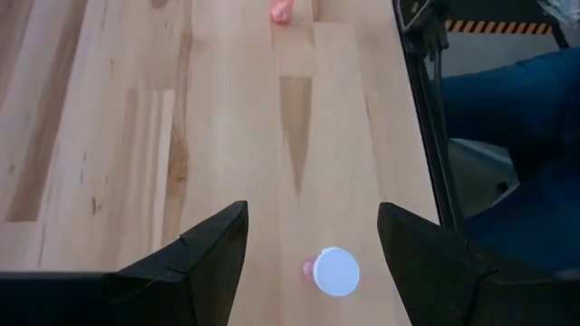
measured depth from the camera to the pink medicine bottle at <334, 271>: 0.18m
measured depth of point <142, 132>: 0.25m
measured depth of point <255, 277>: 0.23m
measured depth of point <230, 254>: 0.08m
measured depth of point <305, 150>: 0.26m
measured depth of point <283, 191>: 0.25m
